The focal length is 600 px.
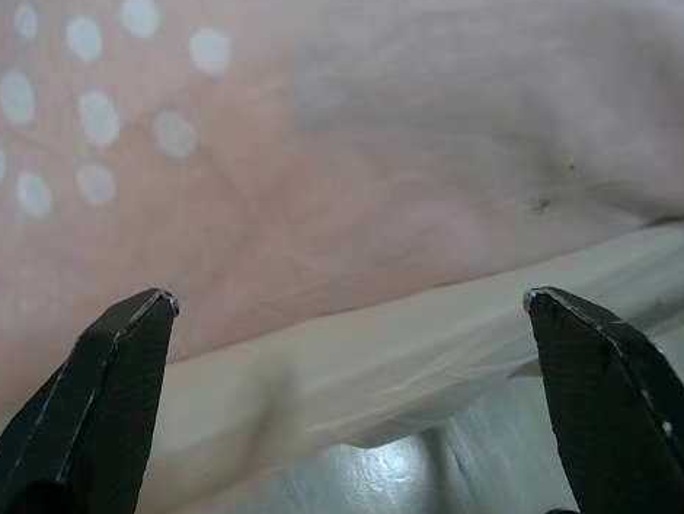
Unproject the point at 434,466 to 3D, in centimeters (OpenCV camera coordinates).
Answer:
(11.1, 25.5, 72.6)

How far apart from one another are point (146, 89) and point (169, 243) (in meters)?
0.054

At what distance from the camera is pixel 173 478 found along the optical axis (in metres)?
0.269

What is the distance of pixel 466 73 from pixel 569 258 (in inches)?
4.98

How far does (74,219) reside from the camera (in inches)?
7.44

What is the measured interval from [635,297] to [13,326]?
289mm

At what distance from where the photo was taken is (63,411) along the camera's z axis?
0.071 meters

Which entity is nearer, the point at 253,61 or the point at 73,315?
the point at 253,61

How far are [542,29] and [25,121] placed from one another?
0.168 meters

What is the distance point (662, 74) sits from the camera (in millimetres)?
210

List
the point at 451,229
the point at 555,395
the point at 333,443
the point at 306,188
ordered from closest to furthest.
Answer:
the point at 555,395 < the point at 306,188 < the point at 451,229 < the point at 333,443

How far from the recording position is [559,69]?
20.1 cm

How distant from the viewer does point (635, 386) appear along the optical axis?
7.8cm

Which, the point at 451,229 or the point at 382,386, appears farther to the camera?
the point at 382,386

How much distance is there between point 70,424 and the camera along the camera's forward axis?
70 millimetres

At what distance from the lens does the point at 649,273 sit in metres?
0.302

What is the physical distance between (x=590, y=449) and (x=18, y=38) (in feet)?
0.626

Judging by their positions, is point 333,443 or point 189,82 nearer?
point 189,82

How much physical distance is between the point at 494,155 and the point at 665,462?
0.525 feet

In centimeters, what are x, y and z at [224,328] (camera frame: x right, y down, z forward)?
(-5.0, 3.0, 24.6)

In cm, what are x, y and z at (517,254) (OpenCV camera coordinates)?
(7.8, -0.1, 26.9)

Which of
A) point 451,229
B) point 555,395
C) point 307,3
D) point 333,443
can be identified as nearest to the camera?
point 555,395

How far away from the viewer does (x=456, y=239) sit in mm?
245
